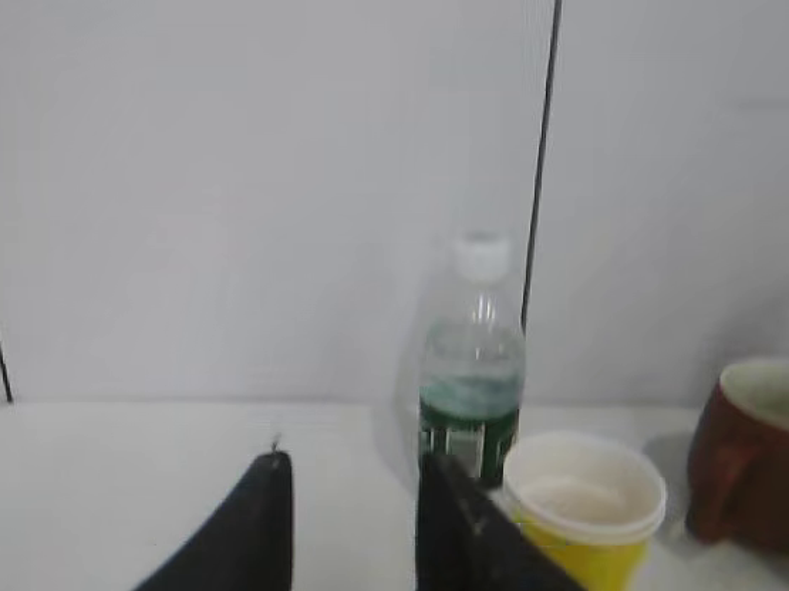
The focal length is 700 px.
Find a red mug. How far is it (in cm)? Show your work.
Location: (741, 455)
Endpoints: (739, 362), (739, 540)
Apparent size = 540 − 362 = 178 px
Physical size ≈ 10.1 cm
Depth = focal length × physical size ÷ apparent size = 700 × 10.1 ÷ 178 = 39.7 cm
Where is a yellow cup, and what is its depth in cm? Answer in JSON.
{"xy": [586, 497], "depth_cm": 35.4}
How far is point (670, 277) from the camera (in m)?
0.49
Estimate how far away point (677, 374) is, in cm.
52.1
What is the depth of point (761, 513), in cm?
37.8
